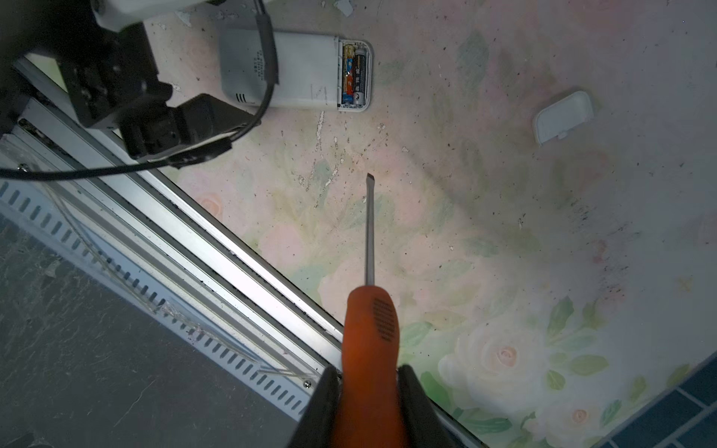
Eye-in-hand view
(1) Which way should the camera pan to bring the loose white cover near x=565, y=116 to the middle of the frame: right or left?
Solution: right
(2) Which way should the camera pan to bring the loose white cover near x=565, y=116 to the centre of the view, left or right?
Solution: right
